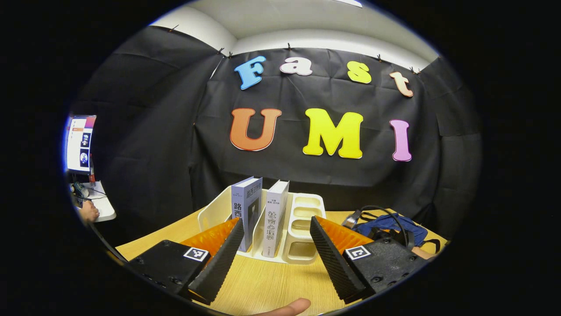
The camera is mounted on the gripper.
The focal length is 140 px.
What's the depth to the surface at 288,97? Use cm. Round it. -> 77
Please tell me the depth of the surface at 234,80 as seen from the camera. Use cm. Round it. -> 82
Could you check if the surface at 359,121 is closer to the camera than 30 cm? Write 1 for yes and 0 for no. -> 0
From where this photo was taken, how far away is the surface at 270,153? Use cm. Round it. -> 76
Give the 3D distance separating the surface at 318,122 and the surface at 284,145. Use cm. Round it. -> 24
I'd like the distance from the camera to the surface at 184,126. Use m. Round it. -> 0.72
